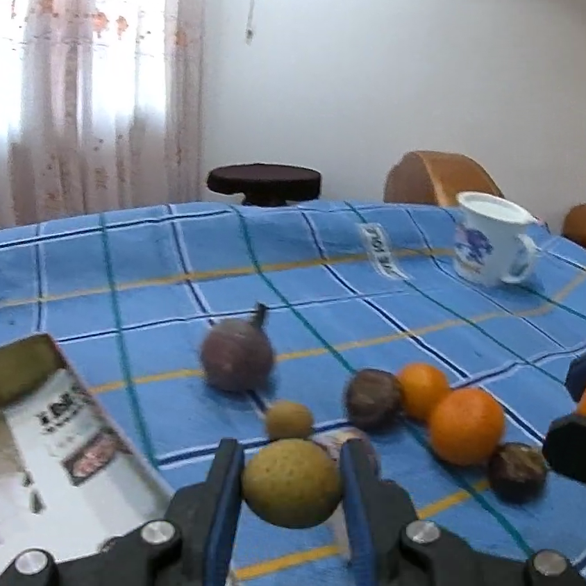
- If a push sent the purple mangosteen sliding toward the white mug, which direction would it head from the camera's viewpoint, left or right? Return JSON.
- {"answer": "right"}
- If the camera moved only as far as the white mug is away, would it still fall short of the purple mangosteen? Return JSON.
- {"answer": "no"}
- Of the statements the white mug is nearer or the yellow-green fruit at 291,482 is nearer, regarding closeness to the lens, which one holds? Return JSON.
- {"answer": "the yellow-green fruit is nearer"}
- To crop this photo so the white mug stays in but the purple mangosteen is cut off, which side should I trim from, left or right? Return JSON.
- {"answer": "left"}
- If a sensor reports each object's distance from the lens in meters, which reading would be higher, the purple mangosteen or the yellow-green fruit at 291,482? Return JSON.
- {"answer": "the purple mangosteen"}
